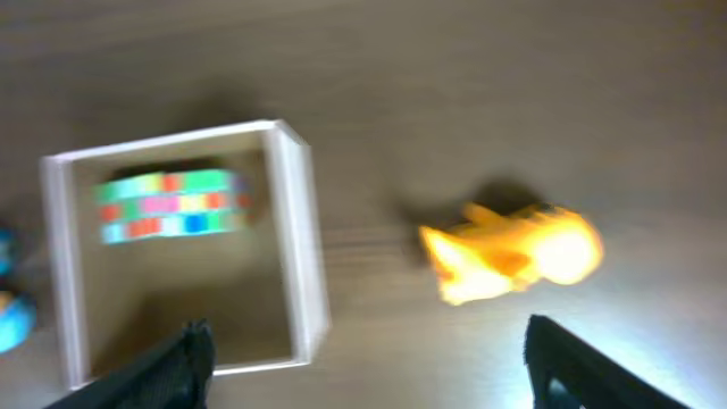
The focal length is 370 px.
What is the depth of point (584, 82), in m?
0.366
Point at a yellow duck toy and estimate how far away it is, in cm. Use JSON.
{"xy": [498, 251], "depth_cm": 30.9}
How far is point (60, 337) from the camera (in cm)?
39.4
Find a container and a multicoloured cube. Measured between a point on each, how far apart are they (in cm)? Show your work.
Container: pixel (239, 278), depth: about 38.2 cm
Multicoloured cube: pixel (185, 203), depth: about 33.0 cm
Difference in the image plane: about 8.4 cm
Depth difference = 38.2 - 33.0 = 5.2 cm
Straight-line distance = sqrt(difference in the image plane^2 + depth difference^2) = sqrt(8.4^2 + 5.2^2) = 9.9 cm
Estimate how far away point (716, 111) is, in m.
0.356
